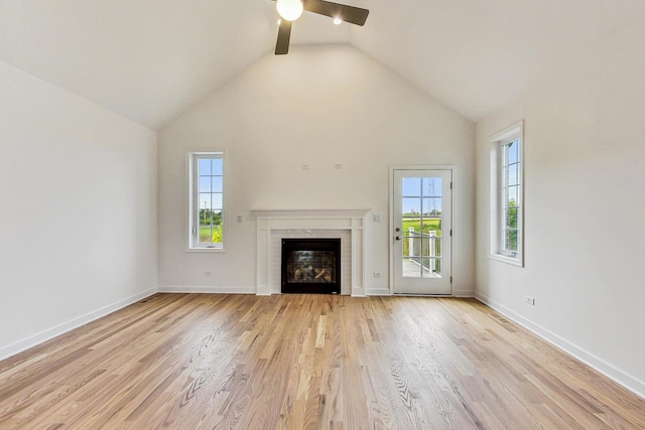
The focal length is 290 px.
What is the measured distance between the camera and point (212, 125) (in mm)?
4715

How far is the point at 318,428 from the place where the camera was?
1.68m

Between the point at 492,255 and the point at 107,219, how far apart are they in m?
5.25

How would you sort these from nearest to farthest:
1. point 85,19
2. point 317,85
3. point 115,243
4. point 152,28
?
point 85,19
point 152,28
point 115,243
point 317,85

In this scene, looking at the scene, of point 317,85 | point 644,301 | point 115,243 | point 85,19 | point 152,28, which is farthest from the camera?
point 317,85

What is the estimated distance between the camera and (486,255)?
4.21 metres

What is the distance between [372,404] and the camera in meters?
1.91

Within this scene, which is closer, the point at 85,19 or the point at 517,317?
the point at 85,19

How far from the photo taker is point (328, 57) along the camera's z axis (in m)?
4.66

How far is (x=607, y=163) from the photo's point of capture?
2.31m

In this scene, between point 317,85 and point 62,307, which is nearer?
point 62,307

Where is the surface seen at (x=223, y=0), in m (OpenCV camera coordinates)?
(-1.14, -2.47, 3.28)

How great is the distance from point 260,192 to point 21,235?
276 cm

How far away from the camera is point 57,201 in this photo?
3.03 m

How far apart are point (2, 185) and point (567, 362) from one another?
17.2 feet

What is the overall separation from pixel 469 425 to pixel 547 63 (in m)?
3.25

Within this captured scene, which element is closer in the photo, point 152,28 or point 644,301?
point 644,301

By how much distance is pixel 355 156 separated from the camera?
4633mm

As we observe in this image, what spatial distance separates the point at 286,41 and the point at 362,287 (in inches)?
137

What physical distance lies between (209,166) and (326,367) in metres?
3.77

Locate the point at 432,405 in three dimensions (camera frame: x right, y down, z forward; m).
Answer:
(0.74, 1.28, 1.91)

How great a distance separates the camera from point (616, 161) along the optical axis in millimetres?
2240

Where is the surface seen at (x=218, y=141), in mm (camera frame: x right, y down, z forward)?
(-1724, -1216, 4711)
